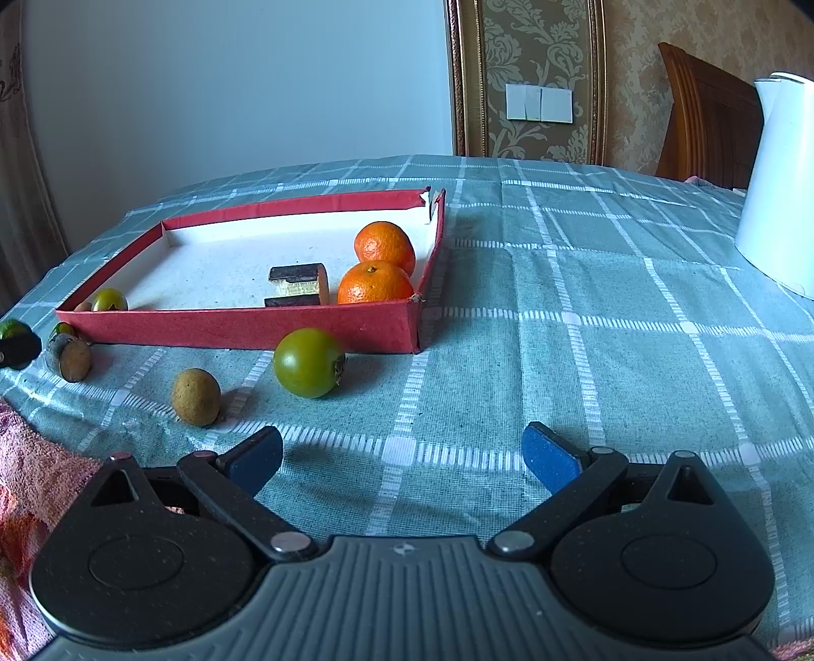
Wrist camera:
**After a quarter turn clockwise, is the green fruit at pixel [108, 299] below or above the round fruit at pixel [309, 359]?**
Above.

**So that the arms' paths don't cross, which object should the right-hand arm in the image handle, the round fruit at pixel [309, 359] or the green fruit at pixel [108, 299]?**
The round fruit.

